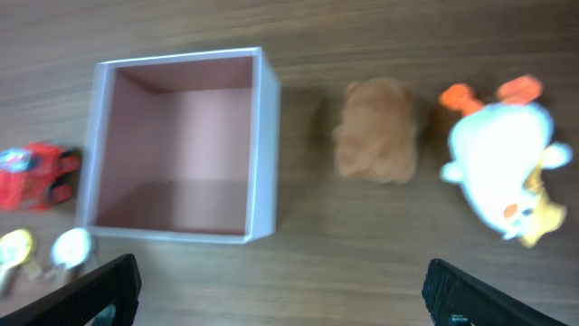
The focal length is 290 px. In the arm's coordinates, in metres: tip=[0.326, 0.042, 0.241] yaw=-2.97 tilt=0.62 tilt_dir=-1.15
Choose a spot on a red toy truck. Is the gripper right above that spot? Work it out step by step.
Red toy truck: at (37, 166)
Spot straight below the gripper: (325, 228)
Offset right in the picture ~ -0.373 m
Offset up in the picture ~ 0.075 m
Picture right, in the arm's axes = (cos(yaw), sin(yaw)) = (cos(-2.97), sin(-2.97)) = (-0.985, -0.171)
Picture up, in the arm's axes = (-sin(yaw), cos(yaw)) = (0.171, -0.985)
Move = offset right * picture right + offset up * picture up = -0.373 * (-0.985, -0.171) + 0.075 * (0.171, -0.985) = (0.380, -0.010) m
Target = tip + move = (0.326, 0.042) + (0.380, -0.010) = (0.706, 0.032) m
Distance to move = sqrt(0.380**2 + (-0.010)**2) = 0.380 m
Lined up (within 0.02 m)? 0.380 >= 0.02, so no
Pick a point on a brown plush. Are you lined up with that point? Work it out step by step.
Brown plush: at (374, 132)
Spot straight below the gripper: (325, 228)
Offset right in the picture ~ 0.049 m
Offset up in the picture ~ 0.091 m
Picture right, in the arm's axes = (cos(yaw), sin(yaw)) = (cos(-2.97), sin(-2.97)) = (-0.985, -0.171)
Picture up, in the arm's axes = (-sin(yaw), cos(yaw)) = (0.171, -0.985)
Move = offset right * picture right + offset up * picture up = 0.049 * (-0.985, -0.171) + 0.091 * (0.171, -0.985) = (-0.033, -0.098) m
Target = tip + move = (0.326, 0.042) + (-0.033, -0.098) = (0.293, -0.056) m
Distance to move = sqrt((-0.033)**2 + (-0.098)**2) = 0.103 m
Lined up (within 0.02 m)? 0.103 >= 0.02, so no
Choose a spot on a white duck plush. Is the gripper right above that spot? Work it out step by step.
White duck plush: at (501, 148)
Spot straight below the gripper: (325, 228)
Offset right in the picture ~ 0.163 m
Offset up in the picture ~ 0.077 m
Picture right, in the arm's axes = (cos(yaw), sin(yaw)) = (cos(-2.97), sin(-2.97)) = (-0.985, -0.171)
Picture up, in the arm's axes = (-sin(yaw), cos(yaw)) = (0.171, -0.985)
Move = offset right * picture right + offset up * picture up = 0.163 * (-0.985, -0.171) + 0.077 * (0.171, -0.985) = (-0.147, -0.104) m
Target = tip + move = (0.326, 0.042) + (-0.147, -0.104) = (0.179, -0.062) m
Distance to move = sqrt((-0.147)**2 + (-0.104)**2) = 0.180 m
Lined up (within 0.02 m)? 0.180 >= 0.02, so no
